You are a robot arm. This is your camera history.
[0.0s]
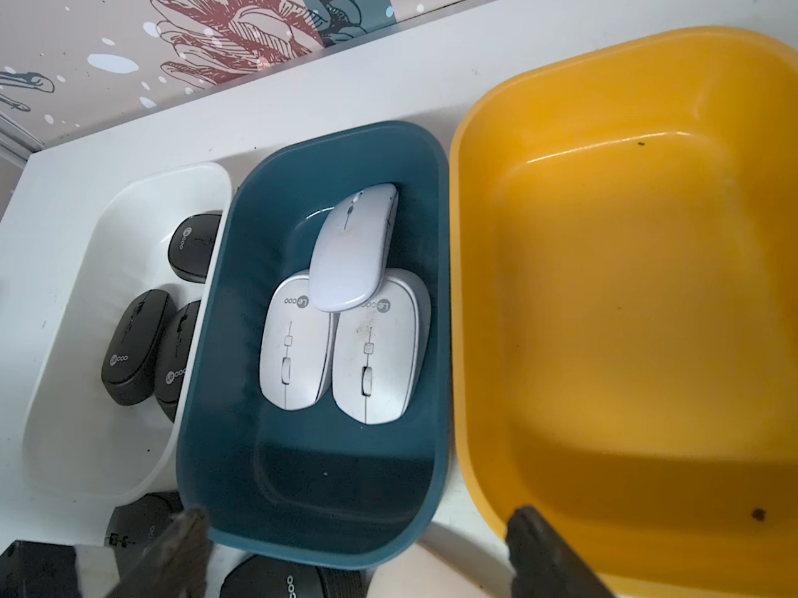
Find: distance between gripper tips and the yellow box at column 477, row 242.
20.2 cm

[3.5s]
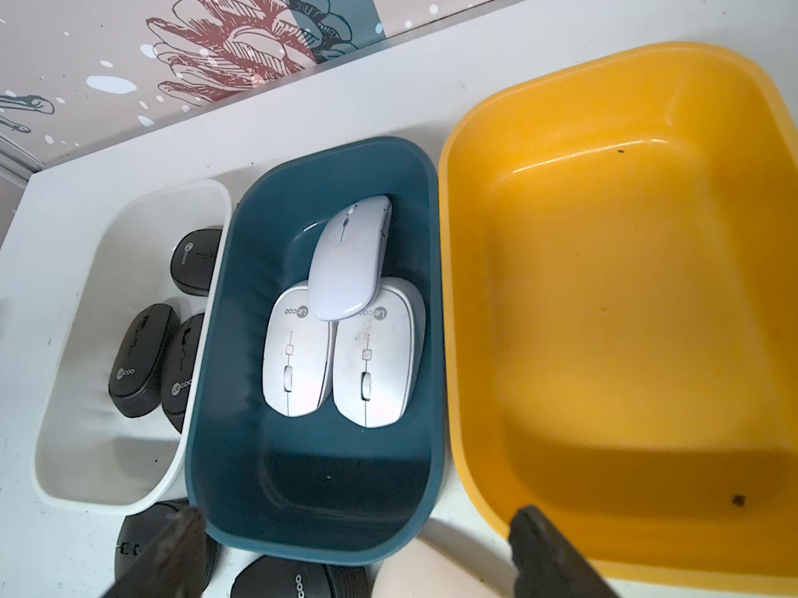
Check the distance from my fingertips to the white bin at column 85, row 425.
36.8 cm

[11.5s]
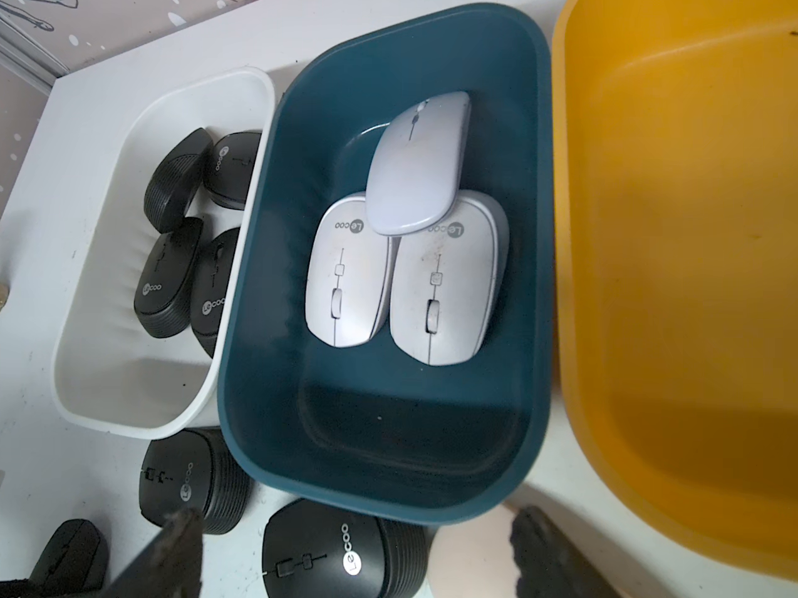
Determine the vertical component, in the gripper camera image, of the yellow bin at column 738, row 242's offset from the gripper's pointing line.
Up: 1.7 cm

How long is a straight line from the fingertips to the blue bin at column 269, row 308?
17.8 cm

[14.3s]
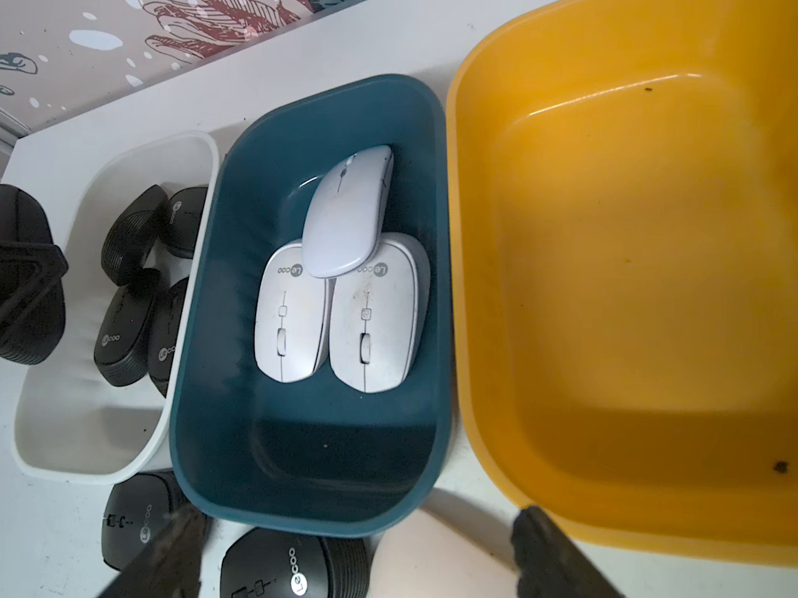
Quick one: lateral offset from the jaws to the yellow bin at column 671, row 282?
Right: 16.2 cm

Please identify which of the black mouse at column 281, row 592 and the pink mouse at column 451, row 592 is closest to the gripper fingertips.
The pink mouse

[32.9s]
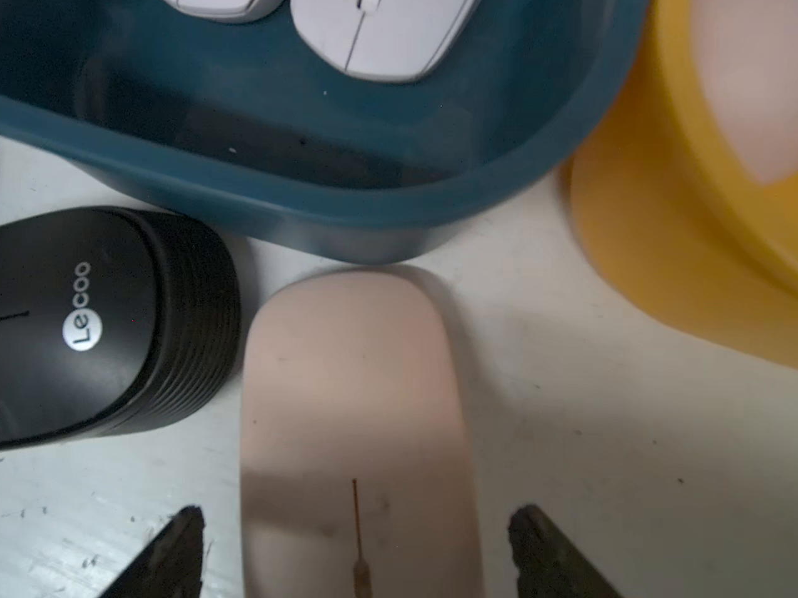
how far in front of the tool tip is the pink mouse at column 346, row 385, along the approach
2.2 cm

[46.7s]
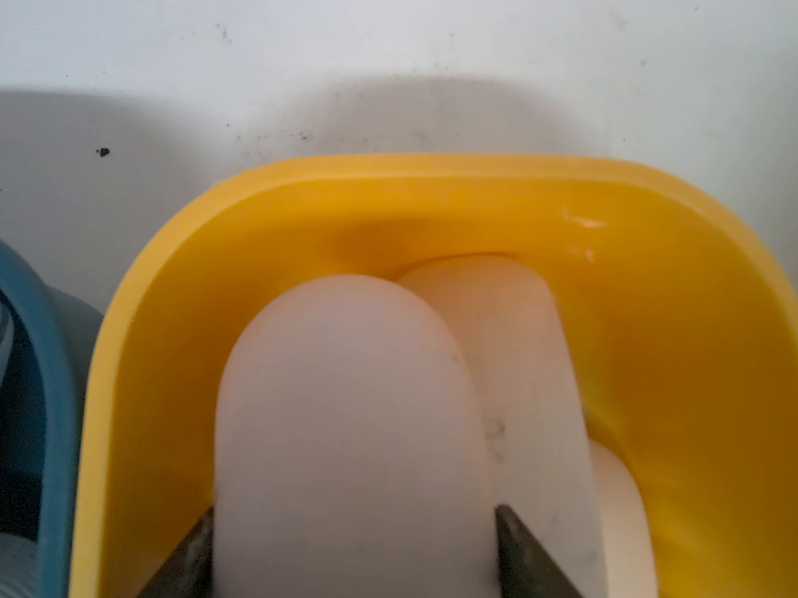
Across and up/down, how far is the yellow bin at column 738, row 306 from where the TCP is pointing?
Right: 9.7 cm and up: 3.5 cm

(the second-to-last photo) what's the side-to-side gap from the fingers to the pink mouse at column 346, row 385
Left: 0.4 cm

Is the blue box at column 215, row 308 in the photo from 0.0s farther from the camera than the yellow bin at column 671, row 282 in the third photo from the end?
Yes

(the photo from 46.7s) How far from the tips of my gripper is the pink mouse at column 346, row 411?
3.3 cm

